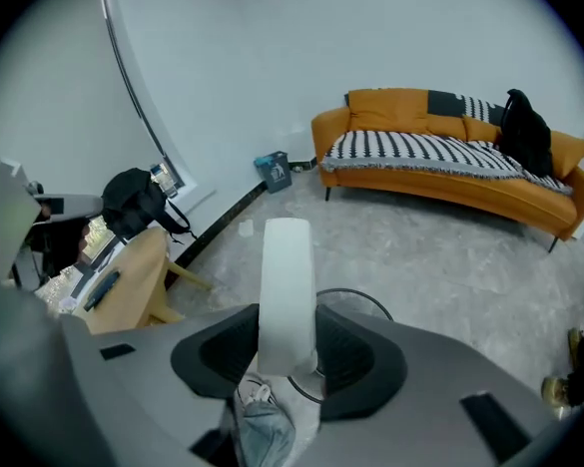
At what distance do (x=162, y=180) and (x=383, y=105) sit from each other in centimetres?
143.5

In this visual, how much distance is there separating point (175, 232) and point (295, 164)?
1.21 m

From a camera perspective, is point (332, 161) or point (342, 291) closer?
point (342, 291)

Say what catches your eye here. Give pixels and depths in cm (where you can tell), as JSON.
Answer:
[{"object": "white trash", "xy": [286, 292], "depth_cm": 9.2}, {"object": "orange sofa", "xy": [444, 186]}]

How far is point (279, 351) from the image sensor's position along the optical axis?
7.9cm

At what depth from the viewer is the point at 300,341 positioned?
0.268 feet

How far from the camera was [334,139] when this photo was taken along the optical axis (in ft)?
2.29

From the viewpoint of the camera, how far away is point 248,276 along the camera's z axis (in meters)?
0.73

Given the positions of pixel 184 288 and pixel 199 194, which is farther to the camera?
pixel 199 194

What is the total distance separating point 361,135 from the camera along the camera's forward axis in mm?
726

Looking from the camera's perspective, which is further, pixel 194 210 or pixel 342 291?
pixel 194 210

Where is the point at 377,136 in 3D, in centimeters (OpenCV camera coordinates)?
(46.0, -52.1, 66.7)

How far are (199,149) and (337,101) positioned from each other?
3.519ft

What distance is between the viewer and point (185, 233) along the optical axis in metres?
0.82

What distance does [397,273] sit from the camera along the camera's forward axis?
0.54m

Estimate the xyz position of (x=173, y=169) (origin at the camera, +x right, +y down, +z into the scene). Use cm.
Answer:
(-83.7, -45.7, 85.7)

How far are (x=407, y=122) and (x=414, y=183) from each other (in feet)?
1.32

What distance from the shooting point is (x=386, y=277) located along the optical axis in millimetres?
542
